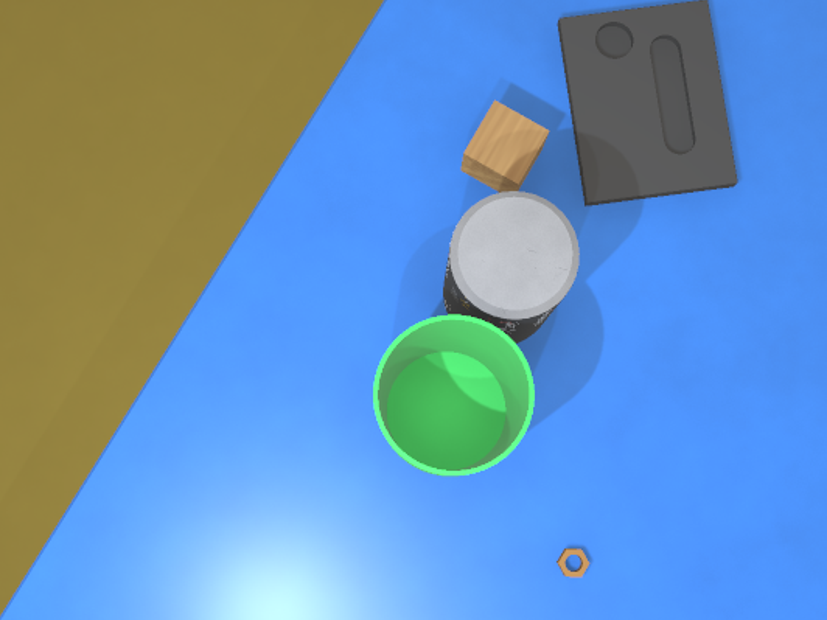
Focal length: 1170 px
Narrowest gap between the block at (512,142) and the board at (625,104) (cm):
2
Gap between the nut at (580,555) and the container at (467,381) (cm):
7
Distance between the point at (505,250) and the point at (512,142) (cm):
12
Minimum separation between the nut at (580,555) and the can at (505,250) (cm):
13
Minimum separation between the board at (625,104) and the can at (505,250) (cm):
4
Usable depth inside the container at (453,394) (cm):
12
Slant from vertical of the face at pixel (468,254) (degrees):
90
